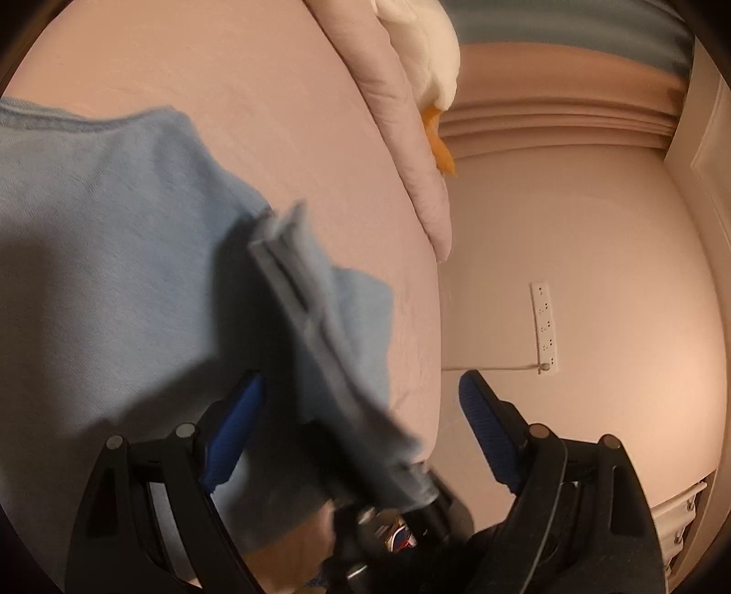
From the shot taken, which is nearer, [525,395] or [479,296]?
[525,395]

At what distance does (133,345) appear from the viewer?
0.085 meters

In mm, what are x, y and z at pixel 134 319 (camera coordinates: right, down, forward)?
(-97, 9, 87)

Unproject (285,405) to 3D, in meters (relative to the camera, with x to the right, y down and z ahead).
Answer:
(-0.052, 0.070, 0.165)

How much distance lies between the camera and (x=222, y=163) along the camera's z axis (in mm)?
144

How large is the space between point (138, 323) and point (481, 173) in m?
1.677

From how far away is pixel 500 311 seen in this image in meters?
1.145

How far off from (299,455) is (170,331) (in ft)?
0.395

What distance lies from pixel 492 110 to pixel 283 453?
1.617 metres

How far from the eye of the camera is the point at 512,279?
1.162 metres

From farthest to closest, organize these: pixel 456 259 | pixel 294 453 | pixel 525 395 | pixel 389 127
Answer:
pixel 456 259, pixel 525 395, pixel 389 127, pixel 294 453

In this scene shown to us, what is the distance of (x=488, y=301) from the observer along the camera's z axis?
3.879ft

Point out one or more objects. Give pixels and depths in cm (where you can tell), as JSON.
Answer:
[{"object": "socket strip", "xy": [544, 329], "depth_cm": 103.4}, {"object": "pink bed sheet", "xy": [274, 114], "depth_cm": 19.2}, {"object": "raised hem", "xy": [311, 329]}]

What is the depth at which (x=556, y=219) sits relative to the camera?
113.1cm

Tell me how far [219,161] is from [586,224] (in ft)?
5.028

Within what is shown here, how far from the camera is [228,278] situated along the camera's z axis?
0.140m

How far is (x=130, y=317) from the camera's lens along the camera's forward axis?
8.5cm

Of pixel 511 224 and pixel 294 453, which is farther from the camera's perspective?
pixel 511 224
